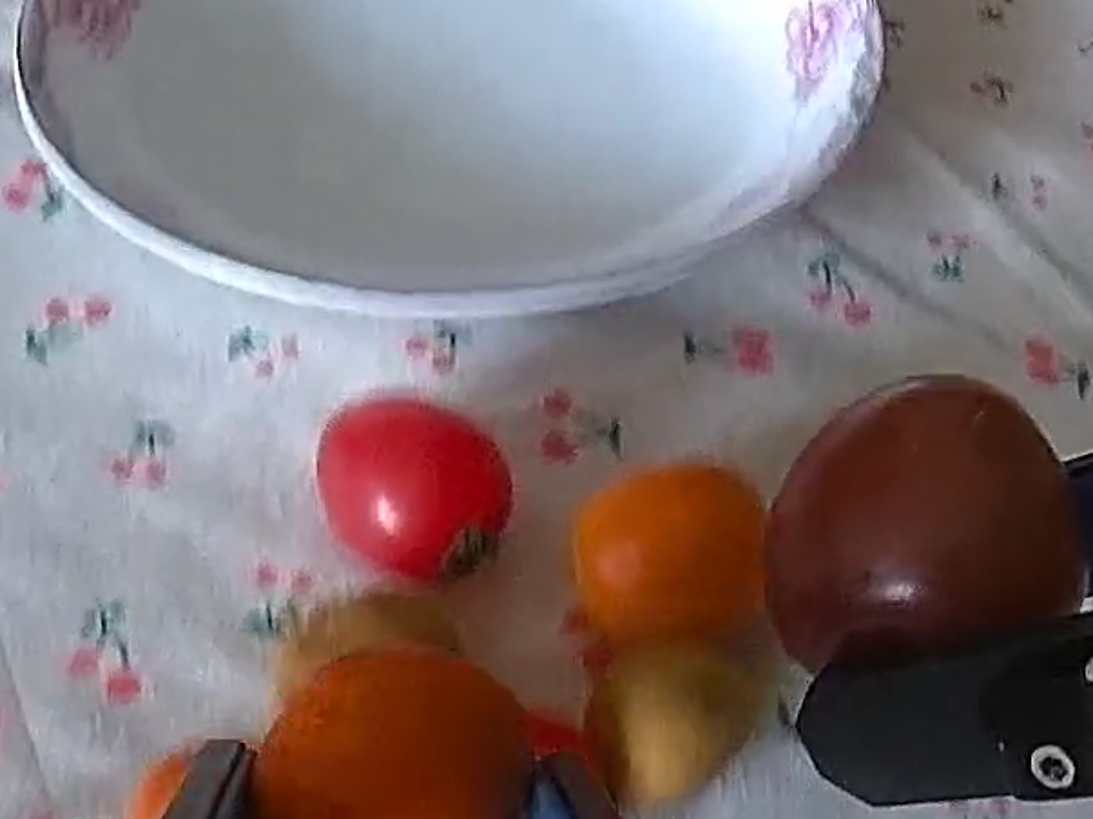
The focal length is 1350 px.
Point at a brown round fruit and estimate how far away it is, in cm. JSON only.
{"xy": [923, 526], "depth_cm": 14.4}
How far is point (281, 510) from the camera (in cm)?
23.9
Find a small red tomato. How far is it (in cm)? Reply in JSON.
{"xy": [408, 477], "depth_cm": 21.5}
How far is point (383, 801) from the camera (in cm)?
14.2
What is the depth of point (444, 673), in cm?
15.3
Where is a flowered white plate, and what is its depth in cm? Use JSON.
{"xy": [459, 53], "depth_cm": 29.8}
